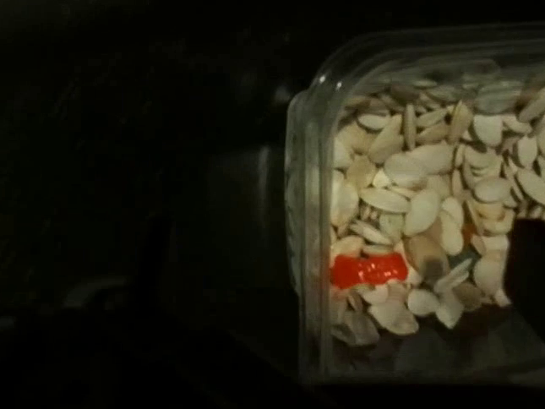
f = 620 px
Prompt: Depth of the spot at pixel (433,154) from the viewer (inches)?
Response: 10.1 inches or so.

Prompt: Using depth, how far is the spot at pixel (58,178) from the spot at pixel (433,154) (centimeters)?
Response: Close to 14.8 centimeters.

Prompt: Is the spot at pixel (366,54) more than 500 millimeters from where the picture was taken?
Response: no

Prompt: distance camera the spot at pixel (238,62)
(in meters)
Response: 0.242 meters from the camera.

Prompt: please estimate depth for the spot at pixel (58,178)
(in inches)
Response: Its depth is about 9.0 inches.

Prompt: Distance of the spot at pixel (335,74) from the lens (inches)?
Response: Approximately 8.3 inches.

